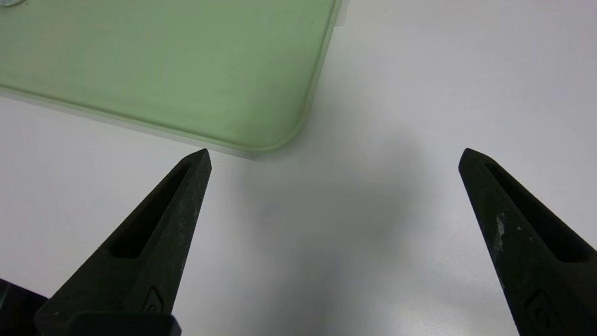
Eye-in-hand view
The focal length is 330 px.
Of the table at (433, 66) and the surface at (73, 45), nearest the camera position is the table at (433, 66).
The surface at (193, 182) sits 103 mm from the camera.
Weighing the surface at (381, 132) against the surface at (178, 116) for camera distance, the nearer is the surface at (381, 132).
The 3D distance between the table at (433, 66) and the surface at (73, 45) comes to 296 mm.
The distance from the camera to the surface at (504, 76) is 208 mm.
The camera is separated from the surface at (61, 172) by 264 mm.
